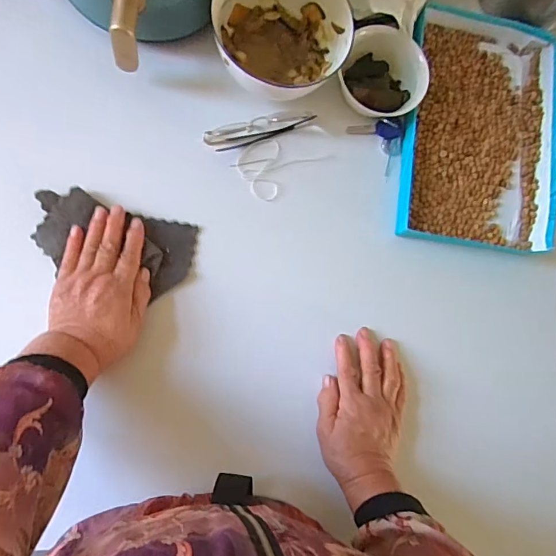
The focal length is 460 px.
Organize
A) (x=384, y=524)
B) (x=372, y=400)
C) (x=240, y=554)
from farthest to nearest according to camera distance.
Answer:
(x=372, y=400), (x=384, y=524), (x=240, y=554)

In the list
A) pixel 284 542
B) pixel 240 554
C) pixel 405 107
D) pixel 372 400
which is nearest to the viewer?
pixel 240 554

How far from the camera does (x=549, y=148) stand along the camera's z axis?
58.5 cm

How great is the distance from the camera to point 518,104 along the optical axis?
1.947ft

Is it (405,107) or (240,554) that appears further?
(405,107)

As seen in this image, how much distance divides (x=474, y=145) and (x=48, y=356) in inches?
21.13

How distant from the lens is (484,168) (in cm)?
58.0

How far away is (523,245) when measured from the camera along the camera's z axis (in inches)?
22.88

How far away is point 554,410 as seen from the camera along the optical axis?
0.560 metres

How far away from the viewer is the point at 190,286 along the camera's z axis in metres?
0.507

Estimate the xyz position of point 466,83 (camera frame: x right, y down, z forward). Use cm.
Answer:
(23.2, -24.0, 58.6)

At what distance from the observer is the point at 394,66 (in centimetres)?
55.9

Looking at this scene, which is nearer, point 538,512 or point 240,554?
point 240,554

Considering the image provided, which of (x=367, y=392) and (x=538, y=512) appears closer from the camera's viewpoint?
(x=367, y=392)

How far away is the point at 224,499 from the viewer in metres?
0.397

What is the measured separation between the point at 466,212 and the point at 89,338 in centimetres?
45.5

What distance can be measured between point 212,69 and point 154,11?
0.089 m

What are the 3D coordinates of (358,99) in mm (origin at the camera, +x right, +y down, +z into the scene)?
(91, -205, 538)

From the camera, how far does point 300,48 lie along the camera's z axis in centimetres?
53.6

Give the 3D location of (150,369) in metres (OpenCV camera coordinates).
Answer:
(-0.138, 0.099, 0.481)

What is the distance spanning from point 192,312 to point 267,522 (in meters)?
0.272

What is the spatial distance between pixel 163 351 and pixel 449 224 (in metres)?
0.372

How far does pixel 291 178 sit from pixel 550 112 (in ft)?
1.101
